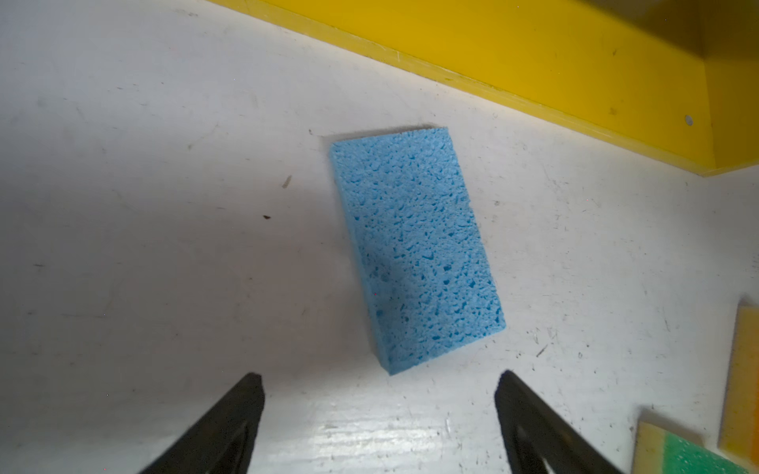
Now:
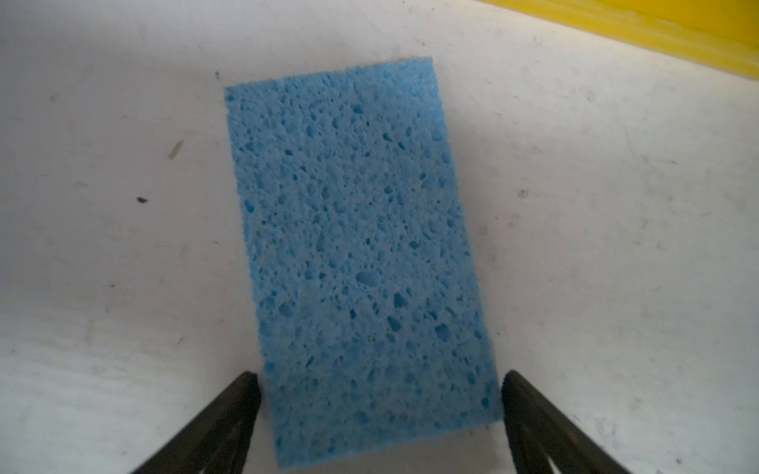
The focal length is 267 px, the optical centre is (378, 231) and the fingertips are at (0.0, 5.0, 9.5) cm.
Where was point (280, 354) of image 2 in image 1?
[385, 304]
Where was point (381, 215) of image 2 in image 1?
[431, 218]
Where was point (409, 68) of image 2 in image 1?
[436, 133]
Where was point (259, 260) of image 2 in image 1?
[366, 249]
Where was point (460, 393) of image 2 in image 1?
[484, 316]
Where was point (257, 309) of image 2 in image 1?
[368, 278]
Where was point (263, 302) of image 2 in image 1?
[371, 274]
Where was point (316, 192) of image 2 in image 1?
[394, 206]
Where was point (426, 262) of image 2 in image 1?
[458, 243]
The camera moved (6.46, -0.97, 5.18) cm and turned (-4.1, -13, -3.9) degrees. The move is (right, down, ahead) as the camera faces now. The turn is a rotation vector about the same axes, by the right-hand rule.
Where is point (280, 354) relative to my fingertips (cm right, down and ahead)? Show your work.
Match in image 1: (385, 304)
Lens distortion: small
Without the rotation = (385, 304) rotated by (4.1, 13, 3.9) degrees = (442, 288)
Disparity in x = 442 - 280 = 162 px
Pixels from centre = 442 - 378 = 64 px
Depth = (focal length * move right - pixels from centre * move ahead) / disparity = (267 * 6.46 - 64 * 5.18) / 162 = (1724.82 - 331.52) / 162 = 1393.3 / 162 = 8.6 cm
Right of the camera: about -3.1 cm
Down from the camera: about 3.7 cm
From the fingertips = (right, down, depth) - fingertips = (-3.1, 3.7, 8.6) - (0.0, 5.0, 9.5) = (-3.1, -1.3, -0.9) cm
Would the fingertips close on that exact spot? maybe
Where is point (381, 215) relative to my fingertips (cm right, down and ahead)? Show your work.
Match in image 1: (431, 218)
Lens distortion: small
Without the rotation = (431, 218) rotated by (4.1, 13, 3.9) degrees = (500, 203)
Disparity in x = 500 - 381 = 119 px
Pixels from centre = 500 - 378 = 122 px
Depth = (focal length * move right - pixels from centre * move ahead) / disparity = (267 * 6.46 - 122 * 5.18) / 119 = (1724.82 - 631.96) / 119 = 1092.86 / 119 = 9.2 cm
Right of the camera = (x - centre x) * depth / focal length = (381 - 378) * 9.2 / 267 = 0.1 cm
Down from the camera = (y - centre y) * depth / focal length = (215 - 231) * 9.2 / 267 = -0.6 cm
From the fingertips = (right, down, depth) - fingertips = (0.1, -0.6, 9.2) - (0.0, 5.0, 9.5) = (0.1, -5.6, -0.3) cm
Would the fingertips close on that exact spot? no
